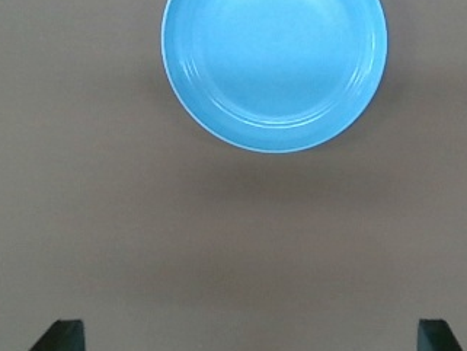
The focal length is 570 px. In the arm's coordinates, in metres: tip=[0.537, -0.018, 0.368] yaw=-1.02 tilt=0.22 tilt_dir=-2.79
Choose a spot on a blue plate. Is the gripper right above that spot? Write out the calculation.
Blue plate: at (275, 28)
Where the gripper would land: (293, 67)
Offset right in the picture ≈ -0.014 m
Offset up in the picture ≈ 0.036 m
Picture right, in the arm's axes = (cos(yaw), sin(yaw)) = (cos(-1.02), sin(-1.02)) = (0.523, -0.852)
Picture up, in the arm's axes = (-sin(yaw), cos(yaw)) = (0.852, 0.523)
Move = offset right × picture right + offset up × picture up = -0.014 × (0.523, -0.852) + 0.036 × (0.852, 0.523) = (0.023, 0.031) m
Goal = tip + move = (0.537, -0.018) + (0.023, 0.031) = (0.560, 0.013) m
Distance to move = √(0.023² + 0.031²) = 0.039 m
Lined up (within 0.02 m)? 0.039 ≥ 0.02, so no
